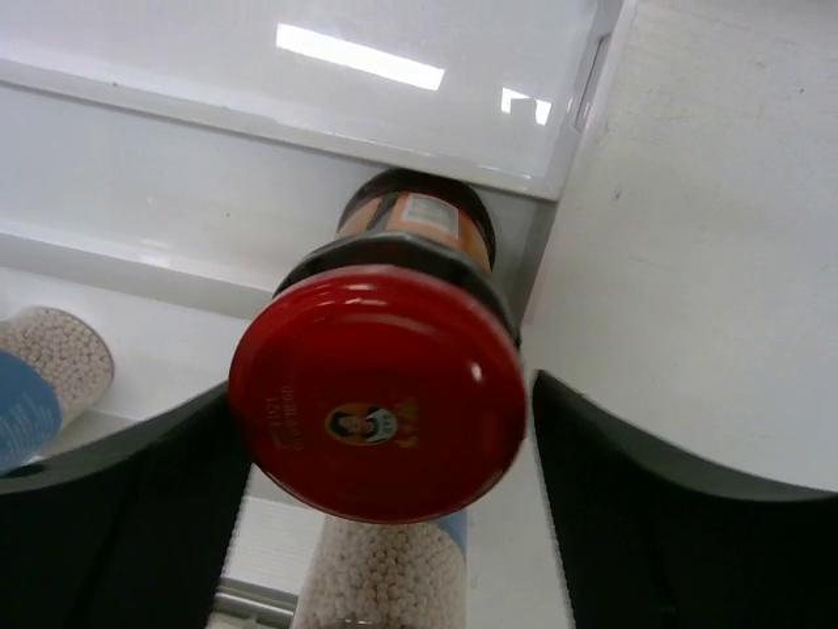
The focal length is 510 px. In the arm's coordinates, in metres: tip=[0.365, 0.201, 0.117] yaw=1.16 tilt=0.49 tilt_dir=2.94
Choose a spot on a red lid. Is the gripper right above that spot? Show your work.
Red lid: at (380, 393)
Going straight down, the gripper lands at: (397, 379)
Error right in the image ≈ 0.002 m
Error up in the image ≈ 0.017 m (measured parallel to the ground, though from here the point appears below the landing spot)
Image right, in the arm's axes = (cos(yaw), sin(yaw)) = (cos(1.16), sin(1.16)) = (0.399, 0.917)
Image up, in the arm's axes = (-sin(yaw), cos(yaw)) = (-0.917, 0.399)
Move = error right * image right + error up * image up = 0.002 * (0.399, 0.917) + 0.017 * (-0.917, 0.399) = (-0.015, 0.009) m
Goal = tip + move = (0.365, 0.201) + (-0.015, 0.009) = (0.350, 0.210) m
Distance to move = sqrt((-0.015)^2 + 0.009^2) = 0.017 m
Lined up (within 0.02 m)? 0.017 < 0.02, so yes
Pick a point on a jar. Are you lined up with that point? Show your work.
Jar: at (376, 577)
Going straight down, the gripper lands at: (397, 379)
Error right in the image ≈ -0.006 m
Error up in the image ≈ -0.069 m
Image right, in the arm's axes = (cos(yaw), sin(yaw)) = (cos(1.16), sin(1.16)) = (0.399, 0.917)
Image up, in the arm's axes = (-sin(yaw), cos(yaw)) = (-0.917, 0.399)
Move = error right * image right + error up * image up = -0.006 * (0.399, 0.917) + (-0.069) * (-0.917, 0.399) = (0.061, -0.033) m
Goal = tip + move = (0.365, 0.201) + (0.061, -0.033) = (0.426, 0.168) m
Distance to move = sqrt(0.061^2 + (-0.033)^2) = 0.069 m
Lined up (within 0.02 m)? 0.069 >= 0.02, so no
